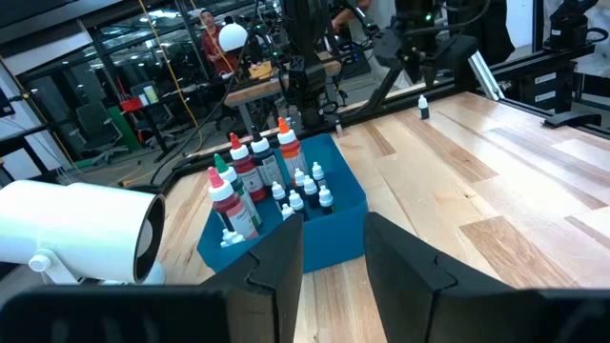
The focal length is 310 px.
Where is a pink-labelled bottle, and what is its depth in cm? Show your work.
Location: (230, 208)
Edges: (217, 212), (239, 197)
Size in the image = √((239 − 217)² + (212 − 197)²) = 27 px
Real size ≈ 3.2 cm
Distance = focal length × real size / size in the image = 310 × 3.2 / 27 = 36.7 cm
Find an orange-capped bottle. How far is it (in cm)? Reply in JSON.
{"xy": [291, 149], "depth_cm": 47.5}
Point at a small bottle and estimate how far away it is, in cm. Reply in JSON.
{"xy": [327, 201], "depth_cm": 40.1}
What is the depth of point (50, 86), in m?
3.75
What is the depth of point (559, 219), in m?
0.30
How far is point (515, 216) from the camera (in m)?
0.33
